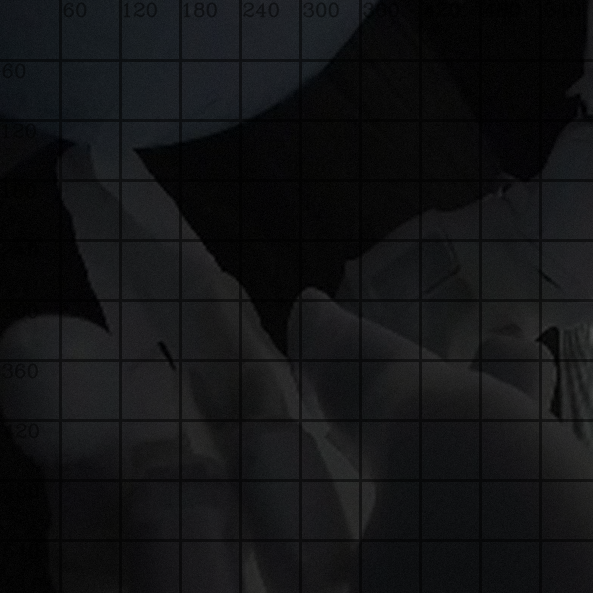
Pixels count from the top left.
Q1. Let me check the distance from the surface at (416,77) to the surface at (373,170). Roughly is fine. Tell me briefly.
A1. Looks like 87 cm.

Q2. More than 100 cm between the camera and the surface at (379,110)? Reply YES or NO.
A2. YES.

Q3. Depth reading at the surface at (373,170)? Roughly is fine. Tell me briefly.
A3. Estimated at 128 cm.

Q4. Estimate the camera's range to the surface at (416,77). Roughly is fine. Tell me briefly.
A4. Approximately 189 cm.

